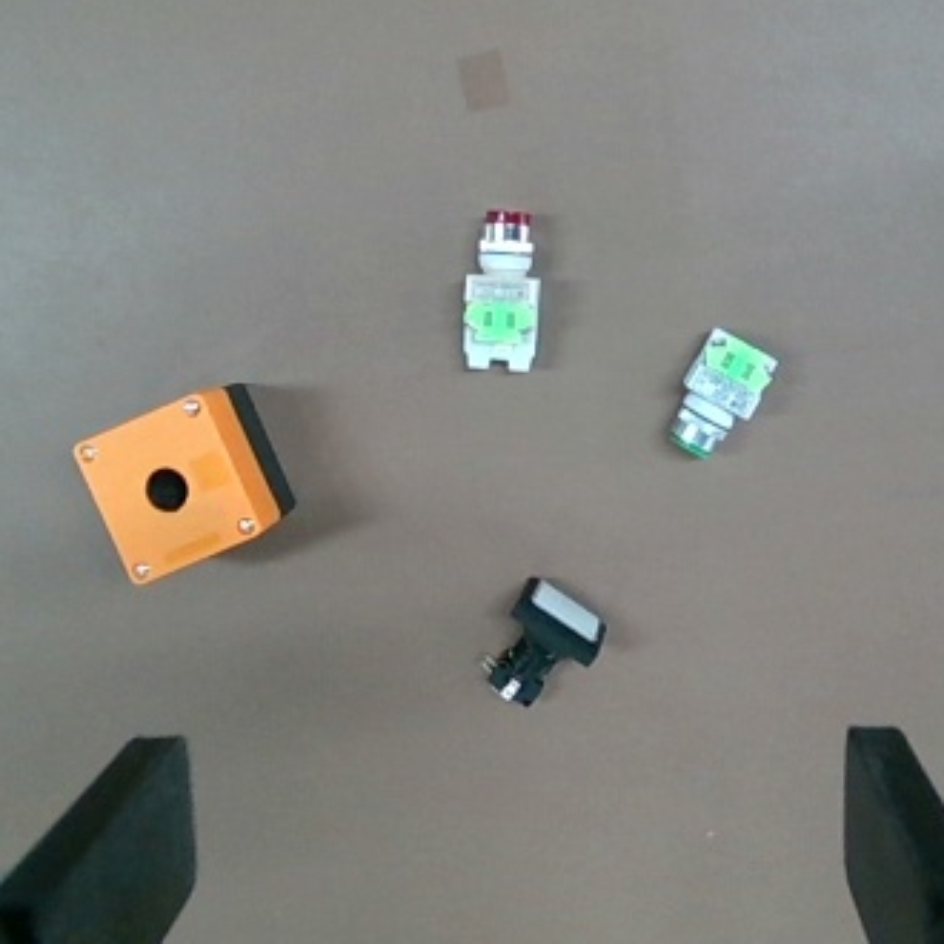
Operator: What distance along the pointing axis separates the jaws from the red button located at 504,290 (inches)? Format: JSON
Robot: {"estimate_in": 16.5}
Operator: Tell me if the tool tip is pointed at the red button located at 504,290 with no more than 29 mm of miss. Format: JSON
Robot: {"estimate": false}
